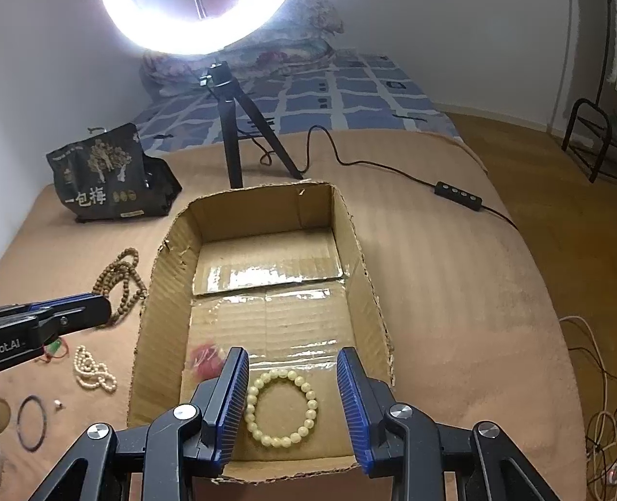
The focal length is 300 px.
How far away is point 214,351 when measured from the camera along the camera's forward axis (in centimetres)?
24.0

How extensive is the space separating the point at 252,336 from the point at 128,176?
29.4 centimetres

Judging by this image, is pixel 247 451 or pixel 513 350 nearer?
pixel 247 451

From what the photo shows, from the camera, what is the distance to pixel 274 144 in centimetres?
38.9

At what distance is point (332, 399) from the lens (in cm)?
20.4

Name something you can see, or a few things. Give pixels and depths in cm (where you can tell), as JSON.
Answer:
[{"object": "dark thin ring", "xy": [31, 422]}, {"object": "black snack bag", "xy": [115, 180], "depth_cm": 36.5}, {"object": "open cardboard box", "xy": [362, 267], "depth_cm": 22.5}, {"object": "white pearl strand", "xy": [93, 371]}, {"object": "pale yellow bead bracelet", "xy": [282, 407]}, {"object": "tripod", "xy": [234, 126], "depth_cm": 33.3}]

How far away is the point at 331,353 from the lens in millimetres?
233

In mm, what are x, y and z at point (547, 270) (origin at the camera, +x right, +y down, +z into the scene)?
(717, 39, 678)

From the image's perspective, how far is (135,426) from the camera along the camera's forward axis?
0.482 feet

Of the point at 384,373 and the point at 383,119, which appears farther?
the point at 383,119

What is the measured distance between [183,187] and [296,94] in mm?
503

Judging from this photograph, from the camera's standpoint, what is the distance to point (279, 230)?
33.5cm

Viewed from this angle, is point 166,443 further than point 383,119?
No

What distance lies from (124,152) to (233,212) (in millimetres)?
197

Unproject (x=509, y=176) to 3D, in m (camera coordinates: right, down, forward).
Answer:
(0.826, -0.325, 1.002)

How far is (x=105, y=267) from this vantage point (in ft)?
1.08

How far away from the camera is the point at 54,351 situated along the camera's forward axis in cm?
24.8

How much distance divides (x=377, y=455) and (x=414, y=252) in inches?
10.68
